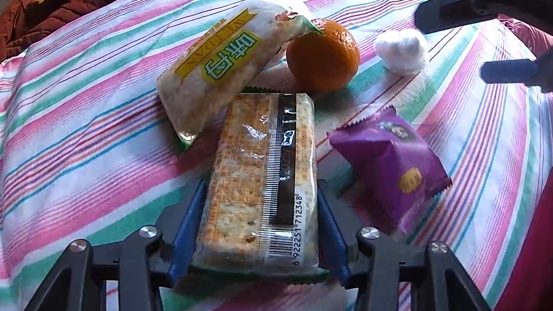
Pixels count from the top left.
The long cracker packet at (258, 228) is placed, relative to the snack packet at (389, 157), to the left in this shot.
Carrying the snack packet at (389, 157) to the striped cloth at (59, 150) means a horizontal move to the left in the frame.
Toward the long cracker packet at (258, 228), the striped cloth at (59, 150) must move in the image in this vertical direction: down.
